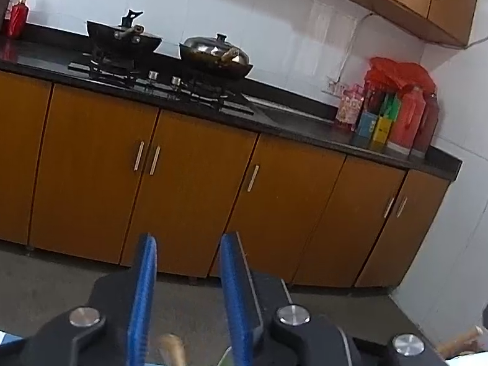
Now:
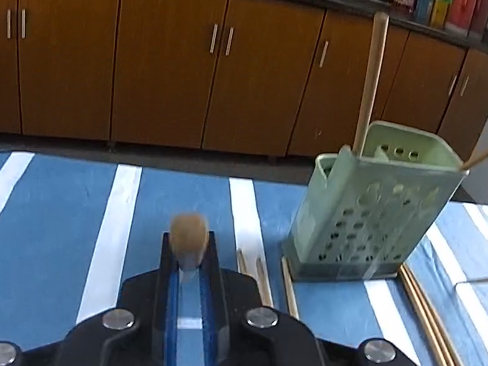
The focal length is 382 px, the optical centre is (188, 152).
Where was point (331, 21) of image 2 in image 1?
[263, 145]
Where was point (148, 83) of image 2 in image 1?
[69, 194]
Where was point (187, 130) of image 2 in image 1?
[106, 245]
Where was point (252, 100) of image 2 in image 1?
[174, 221]
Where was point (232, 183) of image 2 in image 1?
hidden
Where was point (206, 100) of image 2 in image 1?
[126, 217]
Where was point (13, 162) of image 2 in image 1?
out of view
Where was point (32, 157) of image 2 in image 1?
out of view
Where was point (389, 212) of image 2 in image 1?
out of view
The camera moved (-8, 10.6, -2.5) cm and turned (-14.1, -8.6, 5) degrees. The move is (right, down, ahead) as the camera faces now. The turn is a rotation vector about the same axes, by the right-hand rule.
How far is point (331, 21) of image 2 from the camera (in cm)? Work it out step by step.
Match in image 1: (263, 145)
Lens distortion: too large to triangulate
Estimated depth ≈ 135.5 cm
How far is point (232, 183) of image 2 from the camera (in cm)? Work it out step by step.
Match in image 1: hidden, so can't triangulate
Estimated depth ≈ 45.7 cm
